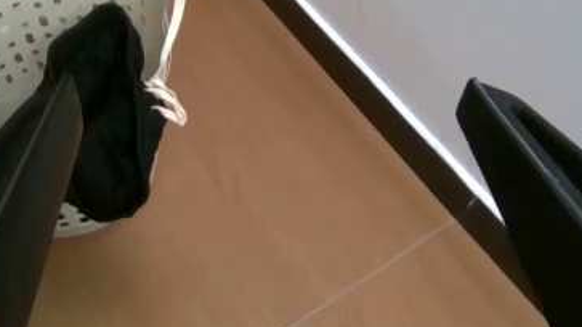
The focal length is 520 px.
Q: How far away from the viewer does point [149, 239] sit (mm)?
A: About 869 mm.
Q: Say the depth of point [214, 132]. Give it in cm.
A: Somewhere near 99.5 cm.
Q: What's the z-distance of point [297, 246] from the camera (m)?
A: 0.900 m.
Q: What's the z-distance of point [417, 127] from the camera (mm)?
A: Looks like 936 mm.
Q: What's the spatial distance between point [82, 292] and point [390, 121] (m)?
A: Estimated: 0.611 m.
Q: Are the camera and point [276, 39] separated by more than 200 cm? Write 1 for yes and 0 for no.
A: 0
